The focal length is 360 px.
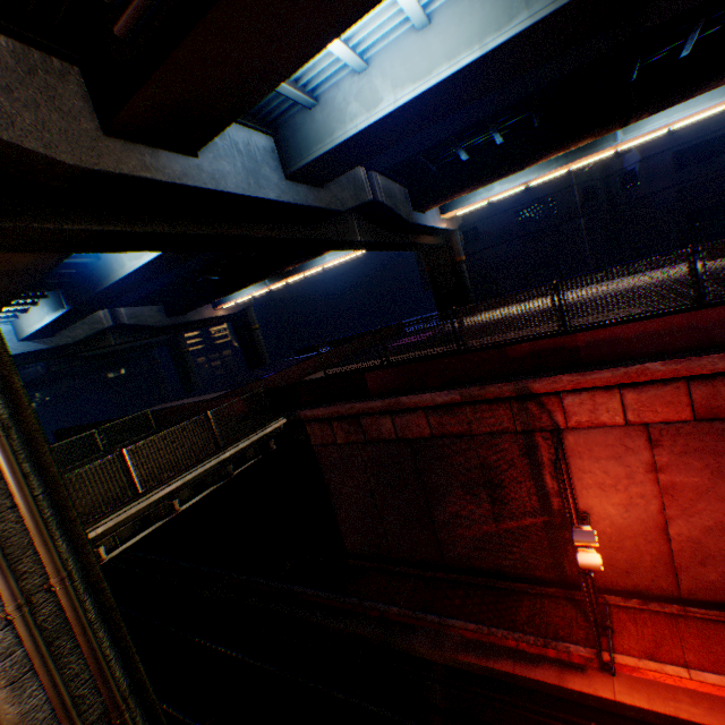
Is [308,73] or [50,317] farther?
[50,317]

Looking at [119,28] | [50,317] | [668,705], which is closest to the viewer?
[119,28]

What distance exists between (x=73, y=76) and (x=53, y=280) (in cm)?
1641

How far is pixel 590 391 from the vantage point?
8.59 meters

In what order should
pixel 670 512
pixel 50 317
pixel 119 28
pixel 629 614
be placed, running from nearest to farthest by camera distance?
pixel 119 28, pixel 670 512, pixel 629 614, pixel 50 317

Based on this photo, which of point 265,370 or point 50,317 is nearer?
point 50,317

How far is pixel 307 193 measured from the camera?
41.3ft

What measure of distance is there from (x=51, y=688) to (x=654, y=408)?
12092 millimetres

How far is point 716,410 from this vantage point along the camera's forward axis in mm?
7562

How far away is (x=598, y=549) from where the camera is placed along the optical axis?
9492 millimetres

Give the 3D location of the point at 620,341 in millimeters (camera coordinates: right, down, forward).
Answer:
(5849, -476, 8227)

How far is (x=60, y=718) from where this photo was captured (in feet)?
18.7

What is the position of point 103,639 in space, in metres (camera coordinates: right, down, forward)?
(-4.51, 4.83, 6.32)

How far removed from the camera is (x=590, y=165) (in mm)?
35031

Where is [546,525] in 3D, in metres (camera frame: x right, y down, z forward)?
(5.08, 4.48, 10.00)

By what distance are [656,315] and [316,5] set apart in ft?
28.9

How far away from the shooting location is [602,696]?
25.0 feet

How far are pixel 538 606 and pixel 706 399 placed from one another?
6838 mm

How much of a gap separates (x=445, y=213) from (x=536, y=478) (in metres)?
20.7

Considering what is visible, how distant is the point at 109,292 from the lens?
773 inches

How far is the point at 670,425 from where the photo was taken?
803cm

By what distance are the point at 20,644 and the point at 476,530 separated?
10374 millimetres
